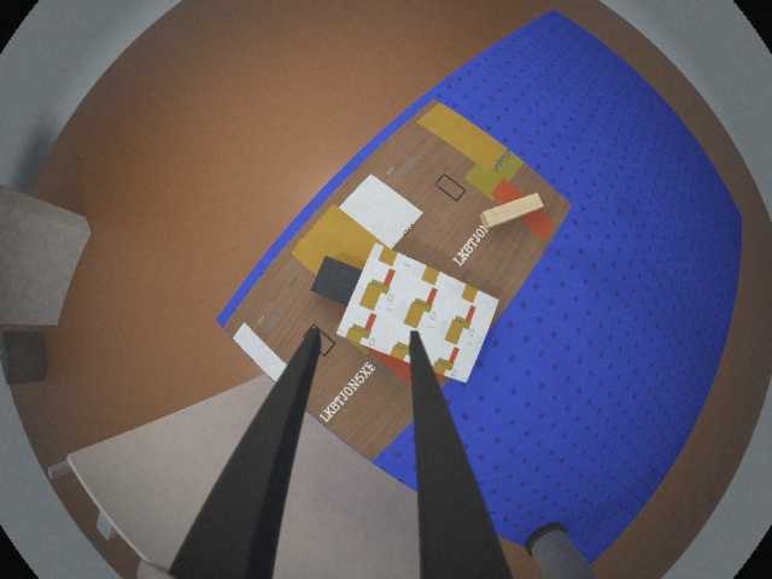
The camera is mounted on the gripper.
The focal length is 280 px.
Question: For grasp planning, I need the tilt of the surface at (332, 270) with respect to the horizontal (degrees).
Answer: 0

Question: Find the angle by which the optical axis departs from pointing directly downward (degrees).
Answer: 5

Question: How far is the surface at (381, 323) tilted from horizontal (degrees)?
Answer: 10

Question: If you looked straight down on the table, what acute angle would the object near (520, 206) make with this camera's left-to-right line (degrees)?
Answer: 22

